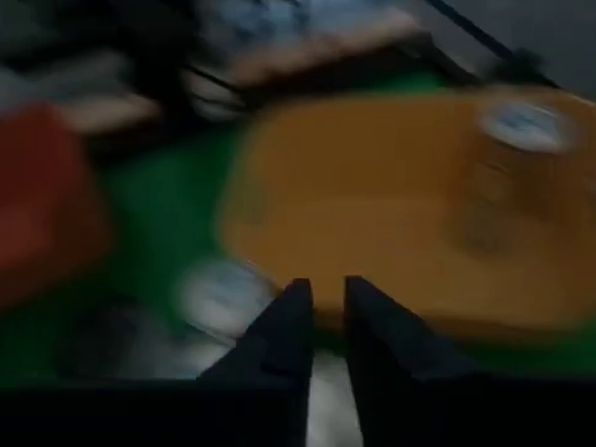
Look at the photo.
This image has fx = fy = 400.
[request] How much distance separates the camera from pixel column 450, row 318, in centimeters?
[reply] I'd estimate 28.1 cm.
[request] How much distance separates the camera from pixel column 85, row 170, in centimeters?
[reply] I'd estimate 40.4 cm.
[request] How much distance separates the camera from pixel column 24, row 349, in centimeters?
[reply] I'd estimate 38.0 cm.
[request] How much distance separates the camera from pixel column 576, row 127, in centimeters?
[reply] I'd estimate 31.0 cm.
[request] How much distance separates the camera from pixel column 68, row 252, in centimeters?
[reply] I'd estimate 39.3 cm.
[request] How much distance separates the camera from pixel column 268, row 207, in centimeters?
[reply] I'd estimate 39.2 cm.
